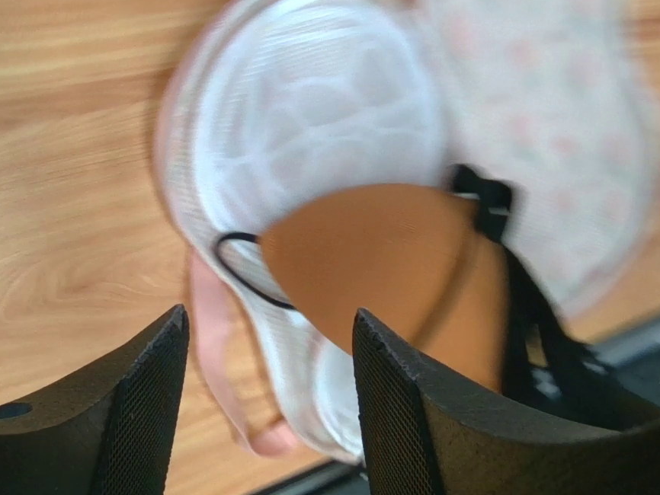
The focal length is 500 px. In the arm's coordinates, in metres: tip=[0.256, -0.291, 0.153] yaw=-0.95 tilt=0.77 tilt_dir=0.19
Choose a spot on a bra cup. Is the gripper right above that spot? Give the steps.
Bra cup: pixel (373, 263)
Where the gripper would land: (176, 245)
Error right in the image ≈ 0.093 m
Error up in the image ≈ -0.005 m
Image right, in the arm's axes = (cos(yaw), sin(yaw)) = (cos(-0.95), sin(-0.95)) = (0.582, -0.813)
Image up, in the arm's axes = (-sin(yaw), cos(yaw)) = (0.813, 0.582)
Move = error right × image right + error up × image up = 0.093 × (0.582, -0.813) + (-0.005) × (0.813, 0.582) = (0.050, -0.079) m
Goal = tip + move = (0.256, -0.291) + (0.050, -0.079) = (0.306, -0.370) m
Length of the move = √(0.050² + (-0.079)²) = 0.093 m
Lined up (within 0.02 m)? 0.093 ≥ 0.02, so no
